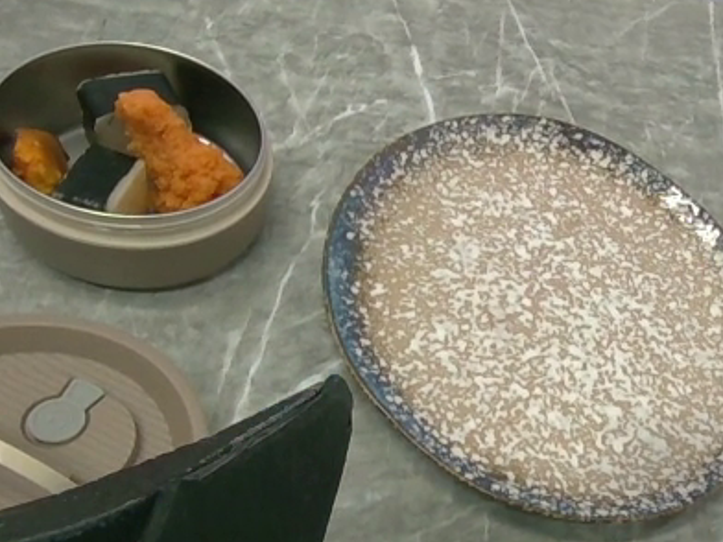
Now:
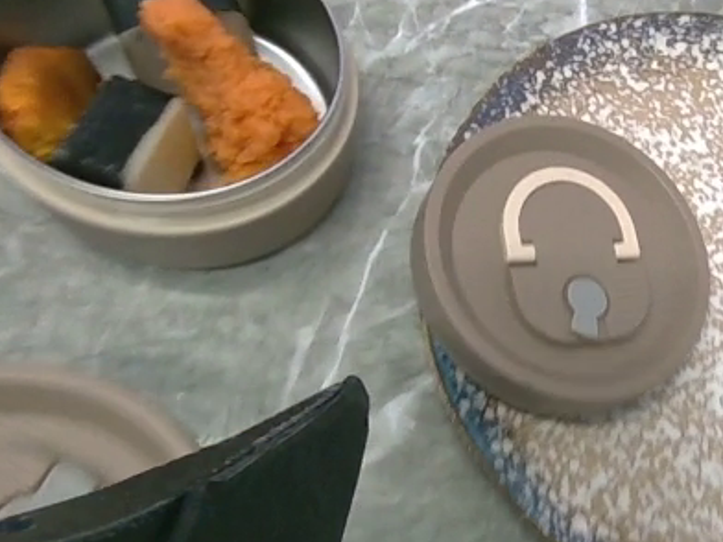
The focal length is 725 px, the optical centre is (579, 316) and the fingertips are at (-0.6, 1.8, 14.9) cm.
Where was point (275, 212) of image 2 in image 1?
[215, 236]
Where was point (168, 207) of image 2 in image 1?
[139, 224]
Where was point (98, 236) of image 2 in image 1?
[70, 264]
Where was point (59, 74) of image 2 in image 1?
[50, 146]
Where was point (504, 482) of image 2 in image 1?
[397, 419]
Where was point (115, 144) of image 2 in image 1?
[99, 186]
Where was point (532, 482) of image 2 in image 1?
[418, 422]
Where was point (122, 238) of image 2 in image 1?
[97, 253]
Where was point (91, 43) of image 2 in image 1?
[62, 133]
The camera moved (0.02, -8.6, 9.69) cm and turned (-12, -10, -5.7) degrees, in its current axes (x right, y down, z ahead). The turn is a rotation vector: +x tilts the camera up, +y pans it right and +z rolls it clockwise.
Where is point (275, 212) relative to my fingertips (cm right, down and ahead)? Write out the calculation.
Match in image 1: (215, 236)
Lens distortion: small
With the camera's turn undone = (215, 236) rotated by (12, 10, 5.7) degrees = (365, 58)
Parallax in y = 58 - 212 = -154 px
Pixels from centre = 58 - 316 = -258 px
Depth = (focal length × move down - pixels from centre × move ahead) / parallax = (725 × (-8.6) - (-258) × 9.69) / (-154) = (-6235 - (-2500.02)) / (-154) = -3734.98 / (-154) = 24.3 cm
Right of the camera = (x - centre x) × depth / focal length = (275 - 579) × 24.3 / 725 = -10.2 cm
Down from the camera = (y - centre y) × depth / focal length = (212 - 316) × 24.3 / 725 = -3.5 cm
Offset = (right, down, depth) - fingertips = (-10.2, -3.5, 24.3) - (-0.6, 1.8, 14.9) = (-9.6, -5.3, 9.4) cm
Would the fingertips close on that exact spot? no
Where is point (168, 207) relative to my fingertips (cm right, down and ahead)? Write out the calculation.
Match in image 1: (139, 224)
Lens distortion: small
With the camera's turn undone = (139, 224) rotated by (12, 10, 5.7) degrees = (297, 41)
Parallax in y = 41 - 207 = -166 px
Pixels from centre = 41 - 316 = -275 px
Depth = (focal length × move down - pixels from centre × move ahead) / parallax = (725 × (-8.6) - (-275) × 9.69) / (-166) = (-6235 - (-2664.75)) / (-166) = -3570.25 / (-166) = 21.5 cm
Right of the camera ≈ -12.3 cm
Down from the camera ≈ -3.3 cm
Offset = (right, down, depth) - fingertips = (-12.3, -3.3, 21.5) - (-0.6, 1.8, 14.9) = (-11.7, -5.1, 6.6) cm
Would the fingertips close on that exact spot? no
